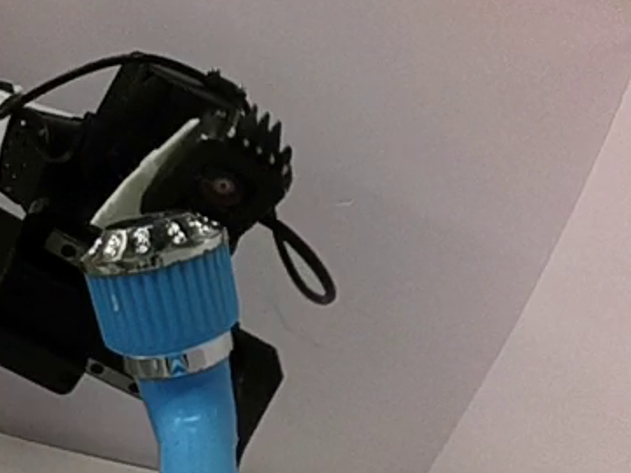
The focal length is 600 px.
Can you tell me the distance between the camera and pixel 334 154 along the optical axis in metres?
0.764

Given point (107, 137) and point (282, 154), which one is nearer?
point (282, 154)

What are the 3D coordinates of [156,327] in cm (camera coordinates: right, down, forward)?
(-3.6, 2.1, 13.2)

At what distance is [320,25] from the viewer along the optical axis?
70.5 centimetres

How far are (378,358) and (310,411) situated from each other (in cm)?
12.9

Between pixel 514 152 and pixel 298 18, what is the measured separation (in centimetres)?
37.2

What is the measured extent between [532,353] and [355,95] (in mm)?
493

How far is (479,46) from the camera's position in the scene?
0.778 metres

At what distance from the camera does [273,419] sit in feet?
2.823

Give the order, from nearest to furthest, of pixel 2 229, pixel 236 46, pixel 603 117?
pixel 2 229 < pixel 236 46 < pixel 603 117

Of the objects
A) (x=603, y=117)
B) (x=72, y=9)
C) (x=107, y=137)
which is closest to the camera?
(x=107, y=137)

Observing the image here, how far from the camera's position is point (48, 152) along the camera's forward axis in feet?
0.987

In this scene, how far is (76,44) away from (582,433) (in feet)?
2.725

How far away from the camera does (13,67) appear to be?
607mm

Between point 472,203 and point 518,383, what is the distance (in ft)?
0.989

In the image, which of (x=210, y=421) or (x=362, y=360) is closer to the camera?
(x=210, y=421)

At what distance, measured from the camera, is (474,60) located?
2.566 ft

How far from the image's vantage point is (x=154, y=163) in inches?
7.57

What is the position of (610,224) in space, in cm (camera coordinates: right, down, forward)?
(45.0, -2.4, 84.7)

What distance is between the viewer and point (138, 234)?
0.139m

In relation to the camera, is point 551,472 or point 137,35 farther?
point 551,472

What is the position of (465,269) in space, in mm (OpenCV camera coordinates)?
(226, 48, 886)

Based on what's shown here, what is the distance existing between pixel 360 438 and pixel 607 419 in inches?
15.25
